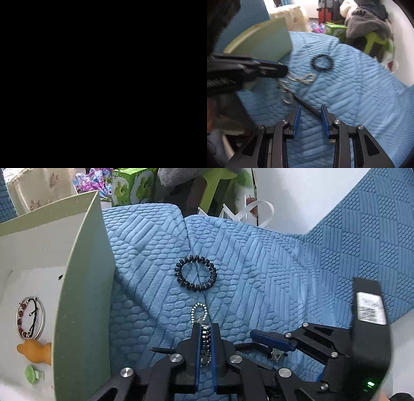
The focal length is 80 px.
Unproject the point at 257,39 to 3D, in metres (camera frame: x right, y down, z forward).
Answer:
(-0.103, -0.092, 0.111)

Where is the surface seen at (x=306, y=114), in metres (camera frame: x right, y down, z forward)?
(-0.006, 0.048, 0.127)

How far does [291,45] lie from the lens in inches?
8.05

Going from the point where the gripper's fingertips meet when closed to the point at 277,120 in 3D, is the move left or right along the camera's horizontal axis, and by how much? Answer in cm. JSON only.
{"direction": "left", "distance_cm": 5.9}

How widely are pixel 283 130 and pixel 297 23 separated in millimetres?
722

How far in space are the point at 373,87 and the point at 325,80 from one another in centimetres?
12.1

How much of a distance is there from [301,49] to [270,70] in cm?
16.3

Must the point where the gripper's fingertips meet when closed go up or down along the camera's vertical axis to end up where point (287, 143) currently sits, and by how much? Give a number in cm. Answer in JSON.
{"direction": "down", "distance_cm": 6.0}

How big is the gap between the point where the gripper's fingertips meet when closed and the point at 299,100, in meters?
0.024

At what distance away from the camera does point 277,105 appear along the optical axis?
0.455 feet

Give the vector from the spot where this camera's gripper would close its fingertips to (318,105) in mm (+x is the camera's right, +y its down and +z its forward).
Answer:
(14, -3, 4)

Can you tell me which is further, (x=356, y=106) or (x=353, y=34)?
(x=353, y=34)

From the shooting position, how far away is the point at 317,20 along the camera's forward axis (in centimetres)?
153.0

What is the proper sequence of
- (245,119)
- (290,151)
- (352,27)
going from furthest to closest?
(352,27) → (245,119) → (290,151)

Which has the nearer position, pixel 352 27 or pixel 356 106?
pixel 356 106

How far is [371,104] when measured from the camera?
0.421 ft

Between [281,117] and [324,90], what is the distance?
0.093m

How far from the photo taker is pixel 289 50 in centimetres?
21.1

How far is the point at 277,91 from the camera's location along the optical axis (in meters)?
0.153

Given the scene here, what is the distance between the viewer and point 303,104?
0.135 metres

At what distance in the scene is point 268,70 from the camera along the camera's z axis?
0.076m

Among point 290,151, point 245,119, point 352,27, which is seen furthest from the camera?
point 352,27

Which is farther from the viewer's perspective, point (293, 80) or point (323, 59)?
point (323, 59)

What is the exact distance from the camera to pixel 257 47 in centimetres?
12.2

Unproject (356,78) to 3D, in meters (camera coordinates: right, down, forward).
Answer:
(0.105, -0.017, 0.157)

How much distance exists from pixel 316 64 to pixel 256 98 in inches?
6.36

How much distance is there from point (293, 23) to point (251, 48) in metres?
0.548
